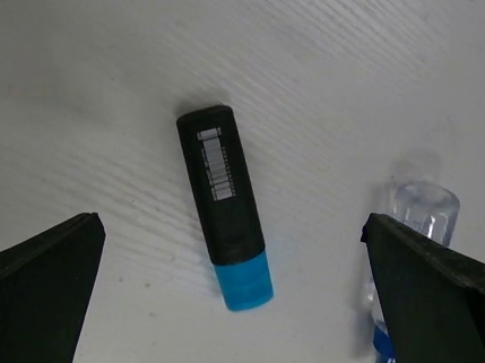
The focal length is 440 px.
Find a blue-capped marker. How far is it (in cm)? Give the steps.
Position in the image: (218, 174)
Edge pixels: (199, 215), (254, 202)
Size in the image = √((254 - 199)² + (215 - 202)²) = 57 px
Real size ≈ 2.5 cm
Distance = focal length · real size / size in the image = 440 · 2.5 / 57 = 19.3 cm
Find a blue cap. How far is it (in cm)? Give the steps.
Position in the image: (245, 286)
Edge pixels: (221, 290), (269, 276)
Size in the image = √((269 - 221)² + (290 - 276)²) = 50 px
Real size ≈ 2.5 cm
Distance = focal length · real size / size in the image = 440 · 2.5 / 50 = 22.0 cm
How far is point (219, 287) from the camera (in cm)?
23.3
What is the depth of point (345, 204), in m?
0.230
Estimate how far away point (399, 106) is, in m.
0.212
